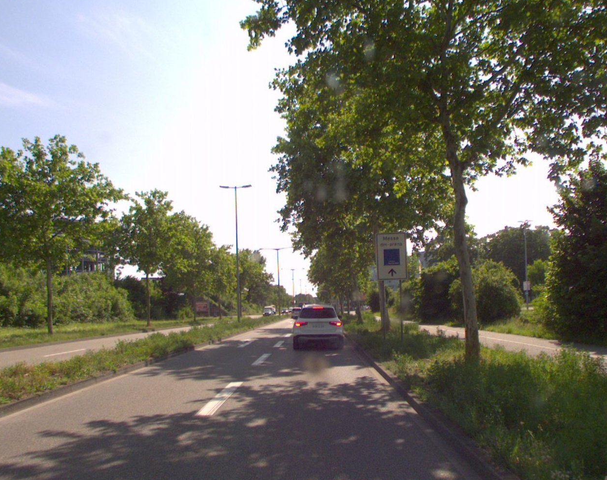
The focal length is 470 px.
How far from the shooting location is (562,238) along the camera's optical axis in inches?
742

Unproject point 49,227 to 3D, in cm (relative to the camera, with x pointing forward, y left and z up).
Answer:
(2784, 1468, 59)

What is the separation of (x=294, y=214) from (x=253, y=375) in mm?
14883

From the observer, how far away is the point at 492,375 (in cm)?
663

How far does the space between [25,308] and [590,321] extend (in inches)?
1640

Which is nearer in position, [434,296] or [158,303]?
[434,296]

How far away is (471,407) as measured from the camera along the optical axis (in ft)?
17.7

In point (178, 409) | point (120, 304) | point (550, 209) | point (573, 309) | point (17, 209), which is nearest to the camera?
point (178, 409)

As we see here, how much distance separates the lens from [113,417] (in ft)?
21.1

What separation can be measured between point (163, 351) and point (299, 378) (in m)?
6.24

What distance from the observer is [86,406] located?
736 cm

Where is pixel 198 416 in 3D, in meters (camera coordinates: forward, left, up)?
(6.38, 1.47, -2.44)

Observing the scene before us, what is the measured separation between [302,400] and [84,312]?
49.2 m

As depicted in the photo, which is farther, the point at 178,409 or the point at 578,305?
the point at 578,305

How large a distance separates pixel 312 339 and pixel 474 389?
32.5 ft

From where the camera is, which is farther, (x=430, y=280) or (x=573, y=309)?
(x=430, y=280)

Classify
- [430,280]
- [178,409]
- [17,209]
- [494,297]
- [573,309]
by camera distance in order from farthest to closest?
[430,280], [494,297], [17,209], [573,309], [178,409]

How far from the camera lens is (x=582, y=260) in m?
16.3

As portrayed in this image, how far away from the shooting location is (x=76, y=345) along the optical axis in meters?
22.5

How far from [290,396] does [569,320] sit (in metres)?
13.8

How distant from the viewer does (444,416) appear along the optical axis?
573 cm

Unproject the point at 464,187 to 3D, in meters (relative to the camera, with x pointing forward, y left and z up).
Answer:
(11.08, -3.71, 1.15)

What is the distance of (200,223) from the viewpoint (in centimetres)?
5502
